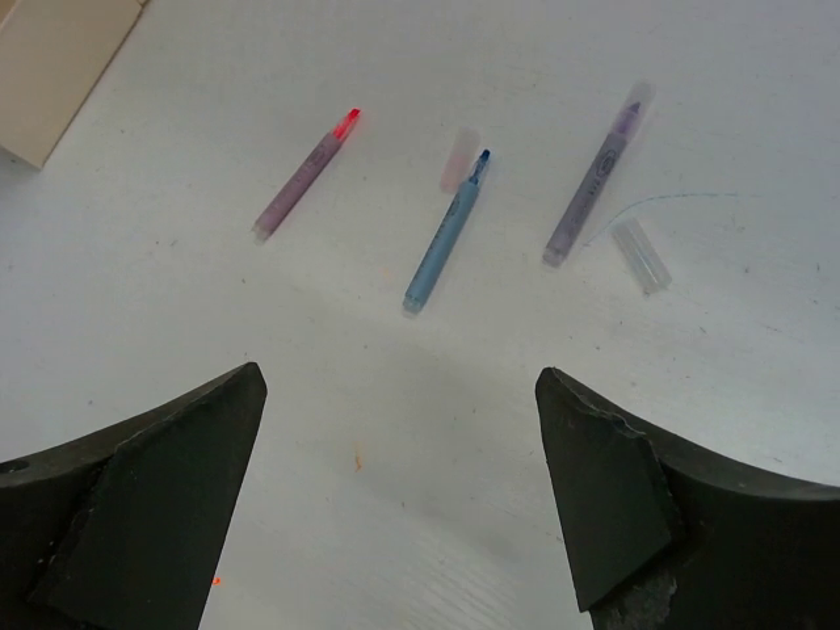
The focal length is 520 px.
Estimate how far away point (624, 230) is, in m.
0.272
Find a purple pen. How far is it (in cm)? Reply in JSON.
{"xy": [328, 147], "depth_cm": 33.1}
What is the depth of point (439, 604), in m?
0.237
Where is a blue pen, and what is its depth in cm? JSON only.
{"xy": [436, 256], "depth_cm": 28.5}
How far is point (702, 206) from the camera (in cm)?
26.5
